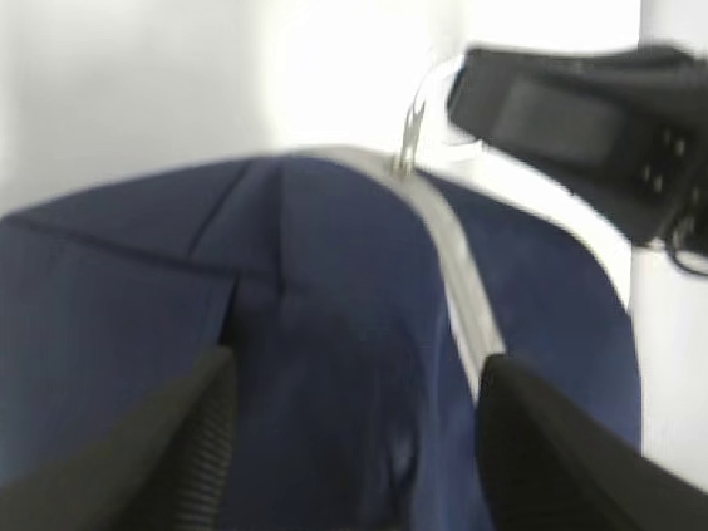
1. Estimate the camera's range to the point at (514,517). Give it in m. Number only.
0.101
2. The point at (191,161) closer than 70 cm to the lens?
Yes
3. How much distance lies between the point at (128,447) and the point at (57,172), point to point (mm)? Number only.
224
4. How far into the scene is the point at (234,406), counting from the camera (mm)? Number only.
117
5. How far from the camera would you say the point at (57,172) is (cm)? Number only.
26.9
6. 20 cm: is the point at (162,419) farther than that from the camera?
No
